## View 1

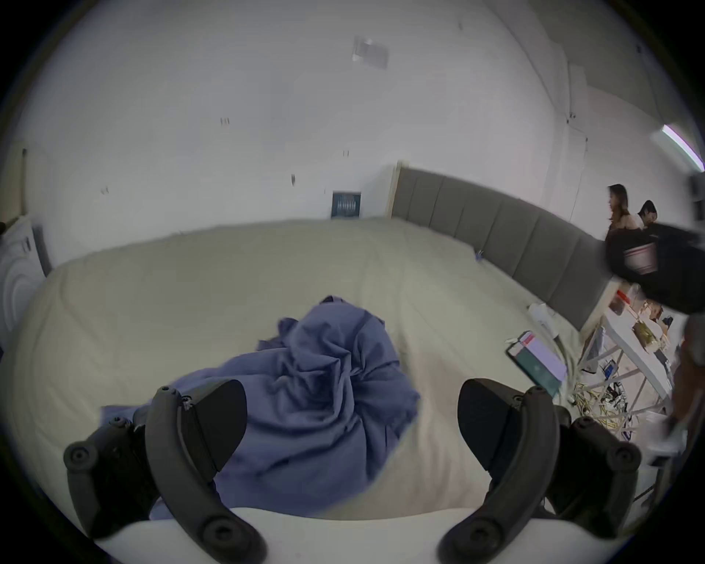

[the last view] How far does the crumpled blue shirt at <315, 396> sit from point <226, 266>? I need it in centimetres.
43.8 centimetres
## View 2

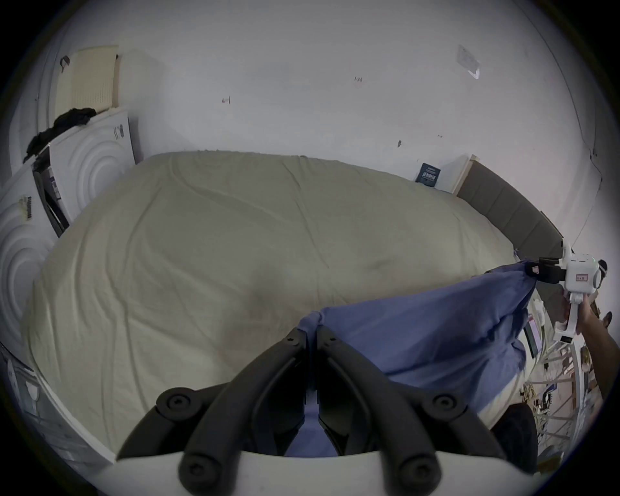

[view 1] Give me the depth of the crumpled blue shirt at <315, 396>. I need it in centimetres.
23.2 centimetres
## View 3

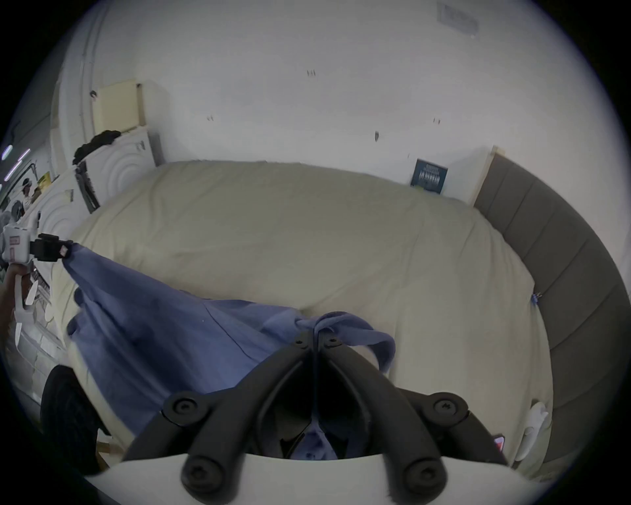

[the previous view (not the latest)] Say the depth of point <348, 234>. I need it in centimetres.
43.0 centimetres
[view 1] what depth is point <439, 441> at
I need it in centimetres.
21.6 centimetres
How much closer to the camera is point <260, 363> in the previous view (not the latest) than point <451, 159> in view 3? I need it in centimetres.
63.5 centimetres
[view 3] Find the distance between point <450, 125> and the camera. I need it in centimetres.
59.5 centimetres
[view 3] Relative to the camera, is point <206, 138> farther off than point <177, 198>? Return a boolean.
true
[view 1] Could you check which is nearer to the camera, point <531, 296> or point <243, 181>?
point <531, 296>
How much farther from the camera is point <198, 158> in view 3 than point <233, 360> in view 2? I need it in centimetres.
84.4 centimetres
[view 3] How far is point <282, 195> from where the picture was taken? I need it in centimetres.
58.3 centimetres
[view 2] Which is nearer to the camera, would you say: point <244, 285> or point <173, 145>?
point <244, 285>
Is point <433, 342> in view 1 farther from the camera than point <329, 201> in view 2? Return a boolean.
false
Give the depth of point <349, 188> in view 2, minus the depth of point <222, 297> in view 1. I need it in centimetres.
24.6 centimetres
